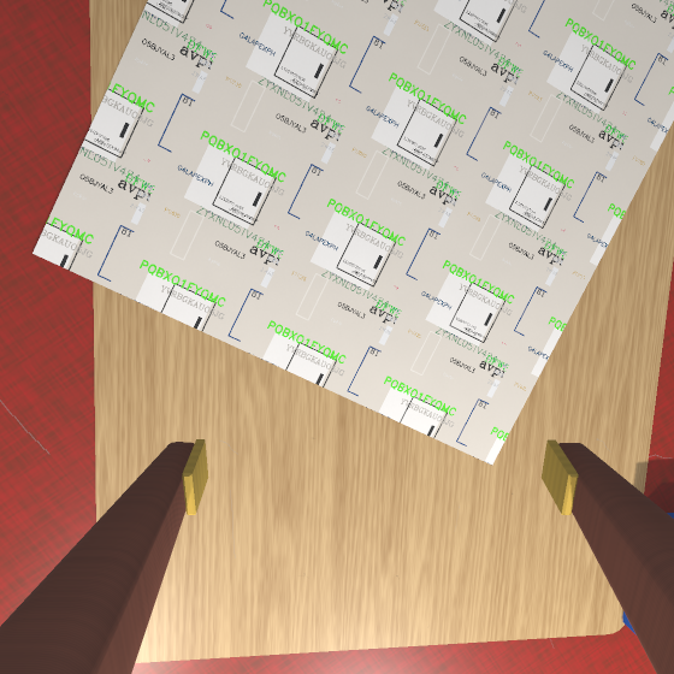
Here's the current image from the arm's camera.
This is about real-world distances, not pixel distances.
the spot at <534, 291> to the spot at <118, 374> dist:
0.178 m
line length the spot at <547, 359> to the spot at <669, 447>:
0.079 m
camera-to-spot at <165, 75> distance:
0.220 m
more distant: the spot at <118, 374> or the spot at <669, 447>:
the spot at <669, 447>
distance camera to the spot at <306, 12>:
0.224 m
far object the spot at <534, 291> vs the spot at <6, 61>:
the spot at <534, 291>
the spot at <547, 359> depth value:
0.260 m
line length the spot at <165, 75> to the spot at <6, 61>:
0.056 m
